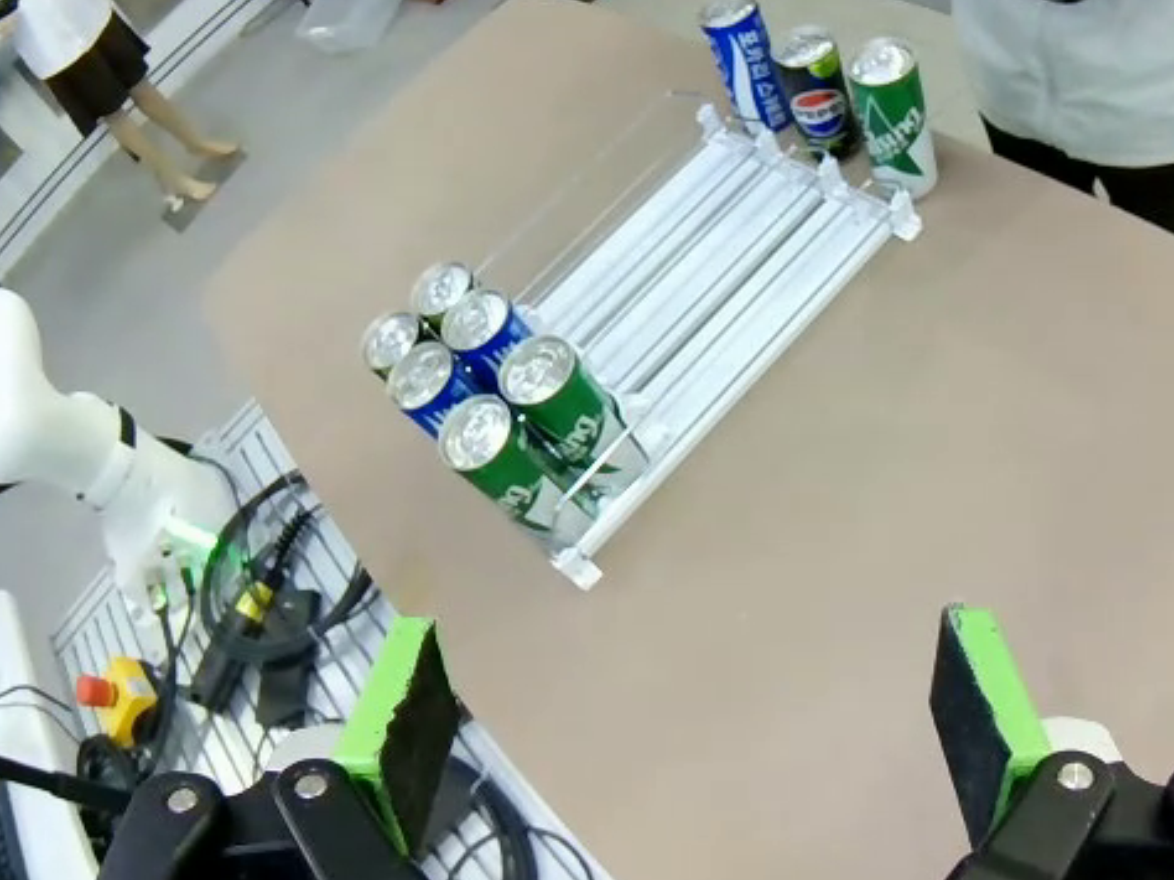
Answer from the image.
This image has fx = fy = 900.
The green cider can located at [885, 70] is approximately 4.9 cm in width.
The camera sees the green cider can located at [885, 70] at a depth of 62.0 cm.
